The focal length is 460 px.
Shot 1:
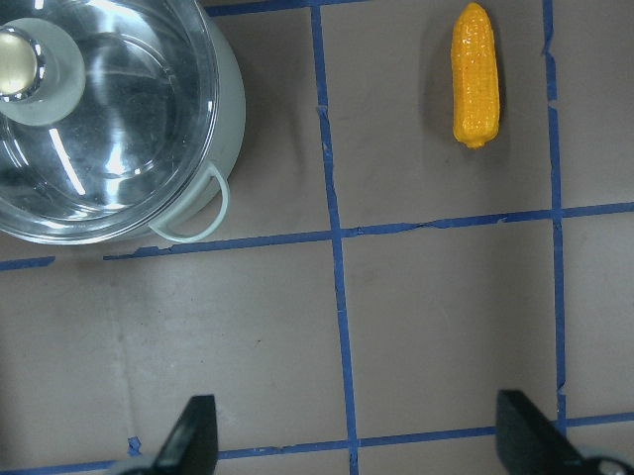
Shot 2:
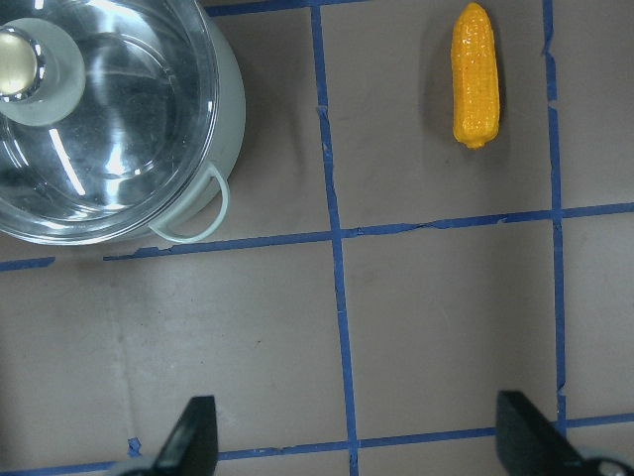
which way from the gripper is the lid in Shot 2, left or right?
left
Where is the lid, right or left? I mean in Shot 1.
left
